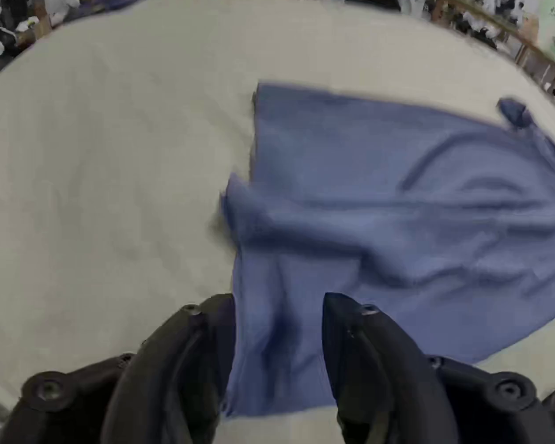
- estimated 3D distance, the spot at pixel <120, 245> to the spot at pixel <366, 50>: 51 cm
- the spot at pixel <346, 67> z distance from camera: 34 cm
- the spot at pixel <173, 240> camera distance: 18 cm
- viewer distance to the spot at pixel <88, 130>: 22 cm
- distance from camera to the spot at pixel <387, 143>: 24 cm
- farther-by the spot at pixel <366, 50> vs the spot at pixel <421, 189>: 17 cm
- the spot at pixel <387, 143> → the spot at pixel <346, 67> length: 18 cm
